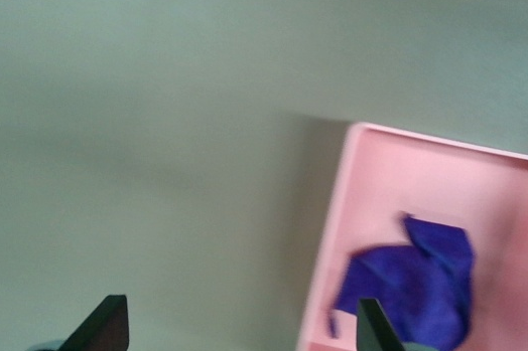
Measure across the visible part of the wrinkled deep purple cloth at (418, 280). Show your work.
Real size ≈ 15.2 cm
Opposite edges: (351, 261), (471, 296)
Apparent size = √((471 - 351)² + (296 - 261)²) = 125 px
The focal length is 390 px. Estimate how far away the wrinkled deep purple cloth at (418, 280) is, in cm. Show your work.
Depth = focal length · real size / apparent size = 390 · 15.2 / 125 = 47.4 cm
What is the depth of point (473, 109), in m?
0.450
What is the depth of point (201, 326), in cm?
54.2
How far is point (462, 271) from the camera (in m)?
0.464
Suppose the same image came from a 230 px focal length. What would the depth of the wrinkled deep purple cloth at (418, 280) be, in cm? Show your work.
Depth = focal length · real size / apparent size = 230 · 15.2 / 125 = 28.0 cm
